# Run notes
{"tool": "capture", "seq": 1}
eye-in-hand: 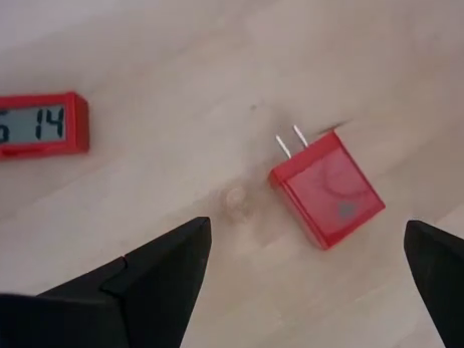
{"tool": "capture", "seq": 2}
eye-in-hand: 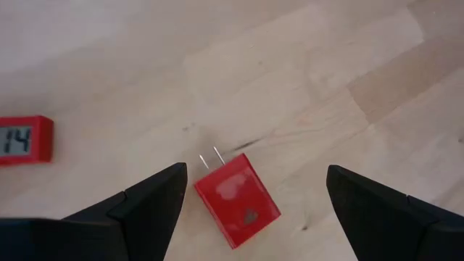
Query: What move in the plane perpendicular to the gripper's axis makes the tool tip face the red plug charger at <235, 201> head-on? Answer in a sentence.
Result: Along its own axes, the gripper should go toward the red plug charger at <235, 201> by 0.9 centimeters to the left and 5.0 centimeters down.
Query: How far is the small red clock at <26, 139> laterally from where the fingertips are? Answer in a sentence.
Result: The horizontal offset in the image from the tool tip to the small red clock at <26, 139> is 16.1 centimeters to the left.
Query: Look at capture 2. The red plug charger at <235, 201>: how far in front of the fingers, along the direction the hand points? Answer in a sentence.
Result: Counting only the direction the gripper points, the red plug charger at <235, 201> is ahead of the jaw tips by 4.8 centimeters.
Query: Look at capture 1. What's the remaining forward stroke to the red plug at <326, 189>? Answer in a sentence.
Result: The gripper's remaining advance to be level with the red plug at <326, 189> is 7.5 centimeters.
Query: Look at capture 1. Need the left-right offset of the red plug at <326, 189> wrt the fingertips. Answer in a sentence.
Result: The lateral offset of the red plug at <326, 189> from the gripper fingertips is 1.8 centimeters to the right.
